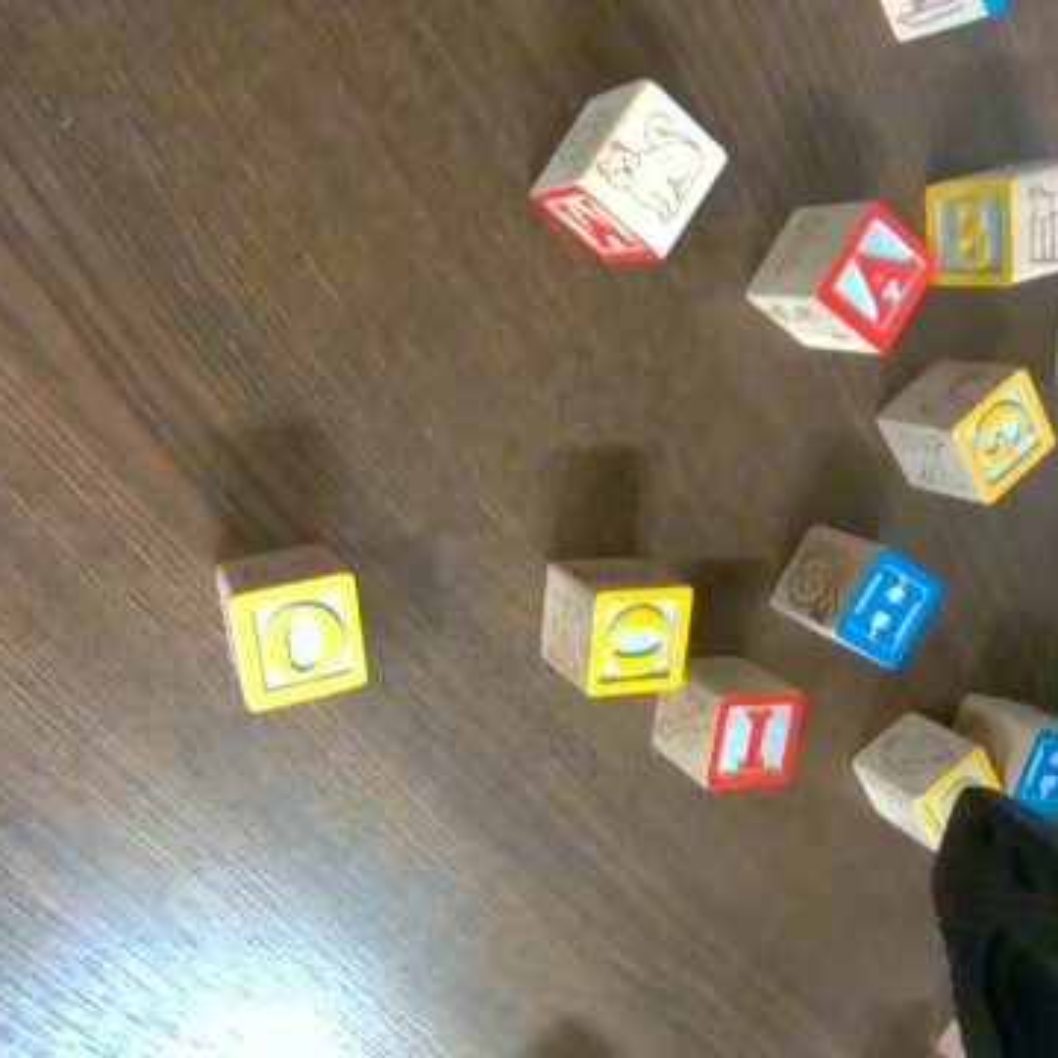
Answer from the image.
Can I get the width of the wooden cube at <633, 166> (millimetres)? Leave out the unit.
37
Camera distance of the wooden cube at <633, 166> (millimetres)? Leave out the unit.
228
